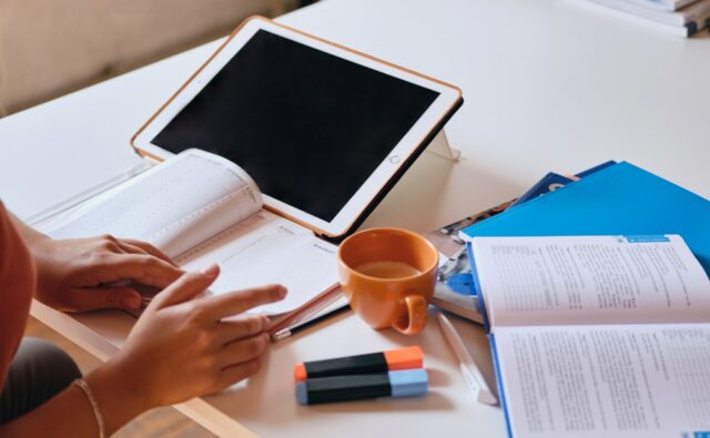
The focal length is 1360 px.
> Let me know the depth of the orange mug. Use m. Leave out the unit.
1.11
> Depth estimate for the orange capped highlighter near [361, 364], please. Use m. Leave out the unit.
1.05
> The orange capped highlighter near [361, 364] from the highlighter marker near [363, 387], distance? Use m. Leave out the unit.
0.02
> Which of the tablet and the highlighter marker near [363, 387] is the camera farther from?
tablet
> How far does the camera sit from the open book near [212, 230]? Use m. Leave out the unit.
1.21
